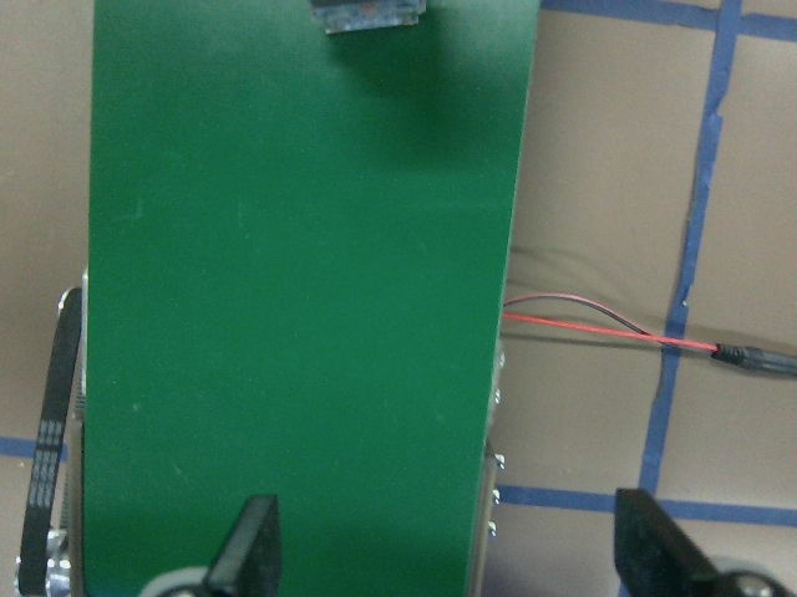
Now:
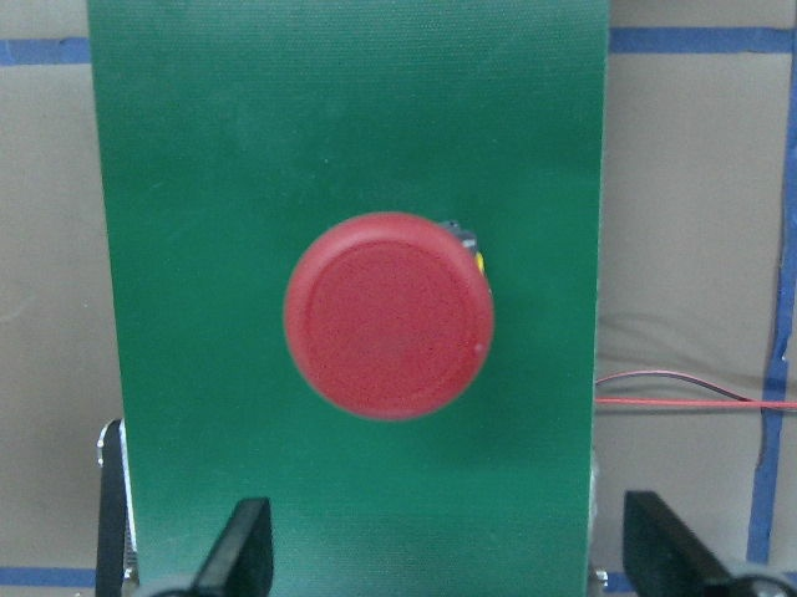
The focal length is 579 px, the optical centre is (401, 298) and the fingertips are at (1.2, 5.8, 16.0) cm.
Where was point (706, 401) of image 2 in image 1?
[610, 329]
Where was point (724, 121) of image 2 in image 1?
[649, 83]
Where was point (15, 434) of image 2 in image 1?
out of view
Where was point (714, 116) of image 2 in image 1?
[640, 77]
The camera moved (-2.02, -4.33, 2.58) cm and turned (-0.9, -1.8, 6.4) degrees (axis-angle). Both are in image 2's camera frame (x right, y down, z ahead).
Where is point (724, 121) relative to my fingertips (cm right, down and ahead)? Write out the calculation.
Match in image 1: (649, 83)
Lens distortion: small
Without the rotation = (649, 83) rotated by (0.9, 1.8, -6.4) degrees = (646, 42)
Parallax in y = 42 - 121 = -79 px
Pixels from centre = 42 - 298 = -256 px
Depth = (focal length · move down - pixels from centre · move ahead) / parallax = (579 · (-4.33) - (-256) · 2.58) / (-79) = (-2507.07 - (-660.48)) / (-79) = -1846.59 / (-79) = 23.4 cm
Right of the camera = (x - centre x) · depth / focal length = (724 - 401) · 23.4 / 579 = 13.1 cm
Down from the camera = (y - centre y) · depth / focal length = (121 - 298) · 23.4 / 579 = -7.2 cm
From the fingertips = (right, down, depth) - fingertips = (13.1, -7.2, 23.4) - (1.2, 5.8, 16.0) = (11.9, -13.0, 7.4) cm
Between the fingers? no
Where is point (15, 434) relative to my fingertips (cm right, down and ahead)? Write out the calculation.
Match in image 1: out of view, so can't triangulate
Depth ≈ 26.6 cm
Right of the camera = (x - centre x) · depth / focal length = (15 - 401) · 26.6 / 579 = -17.7 cm
Down from the camera = (y - centre y) · depth / focal length = (434 - 298) · 26.6 / 579 = 6.2 cm
From the fingertips = (right, down, depth) - fingertips = (-17.7, 6.2, 26.6) - (1.2, 5.8, 16.0) = (-18.9, 0.4, 10.6) cm
Between the fingers? no
